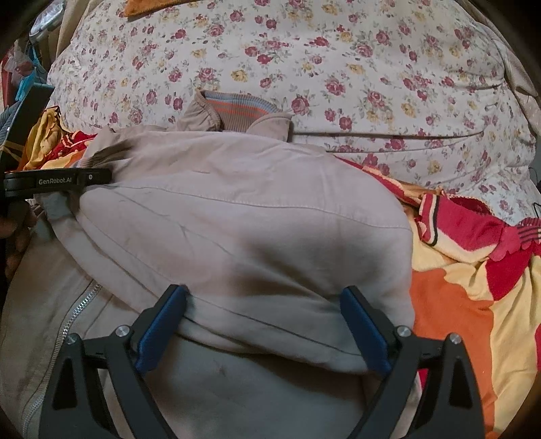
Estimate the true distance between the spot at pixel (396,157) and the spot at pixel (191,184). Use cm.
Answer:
28.3 cm
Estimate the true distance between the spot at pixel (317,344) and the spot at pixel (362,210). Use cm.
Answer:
8.5 cm
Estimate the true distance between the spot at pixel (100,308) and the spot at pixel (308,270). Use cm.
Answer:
13.5 cm
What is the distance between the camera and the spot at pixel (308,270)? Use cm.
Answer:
11.2 cm
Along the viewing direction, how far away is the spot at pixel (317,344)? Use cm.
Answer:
8.9 cm
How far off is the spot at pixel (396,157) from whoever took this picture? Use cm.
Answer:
24.9 cm
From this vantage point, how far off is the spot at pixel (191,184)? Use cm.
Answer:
16.0 cm
